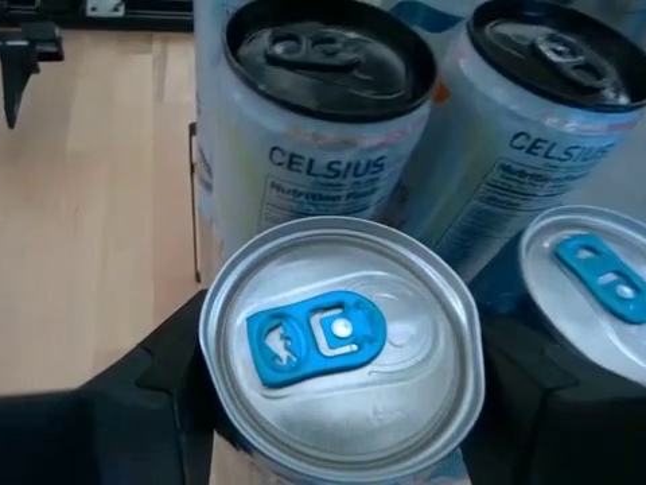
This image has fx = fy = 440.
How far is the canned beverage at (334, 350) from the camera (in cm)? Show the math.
Real size ≈ 5.2 cm
Edge pixels: (203, 350), (481, 350)
Size in pixels = 481 - 203 = 278 px
Depth = focal length * real size / size in pixels = 440 * 5.2 / 278 = 8.2 cm
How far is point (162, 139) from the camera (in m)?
0.507
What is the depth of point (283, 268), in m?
0.092
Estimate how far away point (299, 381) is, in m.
0.080
